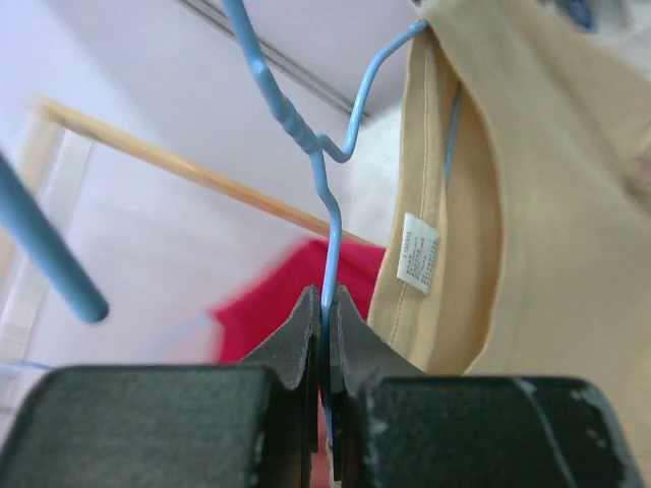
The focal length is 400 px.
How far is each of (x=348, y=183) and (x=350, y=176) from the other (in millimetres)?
21

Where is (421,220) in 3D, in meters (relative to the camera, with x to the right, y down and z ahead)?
(0.041, -0.012, 0.183)

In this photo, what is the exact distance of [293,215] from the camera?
604 millimetres

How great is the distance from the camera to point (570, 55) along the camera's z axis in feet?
0.919

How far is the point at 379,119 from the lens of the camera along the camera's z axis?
1.046 metres

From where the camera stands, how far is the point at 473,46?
0.209 metres

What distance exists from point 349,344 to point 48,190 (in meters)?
0.621

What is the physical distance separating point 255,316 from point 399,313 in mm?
210

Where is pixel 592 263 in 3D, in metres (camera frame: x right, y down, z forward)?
(0.169, 0.012, 0.256)

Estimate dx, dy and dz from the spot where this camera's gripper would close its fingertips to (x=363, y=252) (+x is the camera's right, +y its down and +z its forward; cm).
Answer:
(3.6, -1.1, 27.5)

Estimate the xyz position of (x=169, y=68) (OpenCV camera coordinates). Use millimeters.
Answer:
(-299, -326, 730)

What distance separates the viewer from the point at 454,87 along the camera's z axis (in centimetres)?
21.1

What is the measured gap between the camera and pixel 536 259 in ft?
0.747

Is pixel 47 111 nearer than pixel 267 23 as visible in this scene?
Yes

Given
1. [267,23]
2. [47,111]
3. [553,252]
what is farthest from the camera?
[267,23]

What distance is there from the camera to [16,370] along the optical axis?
0.491m

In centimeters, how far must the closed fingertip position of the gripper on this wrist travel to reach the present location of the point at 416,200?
6.6

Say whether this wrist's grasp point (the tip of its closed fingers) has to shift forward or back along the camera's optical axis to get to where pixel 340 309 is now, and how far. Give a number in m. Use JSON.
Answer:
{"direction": "back", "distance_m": 0.035}

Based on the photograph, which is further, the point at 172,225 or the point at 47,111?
the point at 172,225

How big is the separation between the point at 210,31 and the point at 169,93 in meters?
0.186

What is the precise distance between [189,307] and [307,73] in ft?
1.957

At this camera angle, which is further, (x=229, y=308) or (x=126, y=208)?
(x=126, y=208)

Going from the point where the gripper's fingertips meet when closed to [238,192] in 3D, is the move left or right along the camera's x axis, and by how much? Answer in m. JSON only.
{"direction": "left", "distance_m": 0.126}

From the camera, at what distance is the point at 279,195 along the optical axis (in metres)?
0.824

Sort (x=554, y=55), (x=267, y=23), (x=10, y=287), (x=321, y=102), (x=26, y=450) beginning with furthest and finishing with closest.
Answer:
(x=321, y=102) > (x=267, y=23) > (x=10, y=287) > (x=554, y=55) > (x=26, y=450)

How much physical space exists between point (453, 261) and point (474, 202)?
0.126ft

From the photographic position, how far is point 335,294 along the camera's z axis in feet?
0.425
